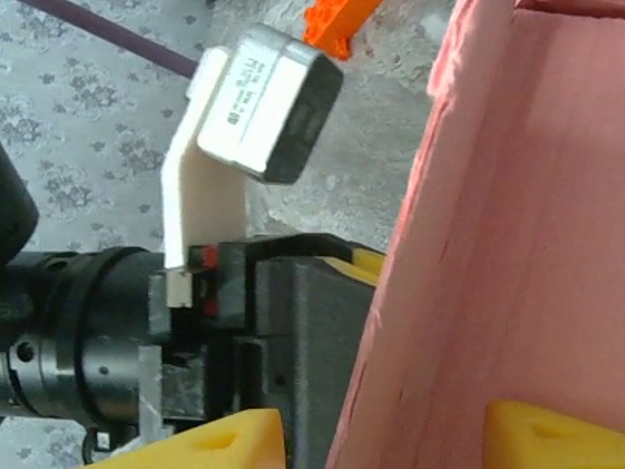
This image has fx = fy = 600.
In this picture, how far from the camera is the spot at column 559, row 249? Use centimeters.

9.1 cm

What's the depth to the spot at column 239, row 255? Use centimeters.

17.0 cm

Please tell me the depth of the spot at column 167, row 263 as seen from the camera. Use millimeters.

182 mm

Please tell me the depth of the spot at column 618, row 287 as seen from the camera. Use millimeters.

87 mm

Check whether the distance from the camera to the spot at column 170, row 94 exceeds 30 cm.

Yes

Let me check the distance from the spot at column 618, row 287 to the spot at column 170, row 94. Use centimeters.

68.5 cm

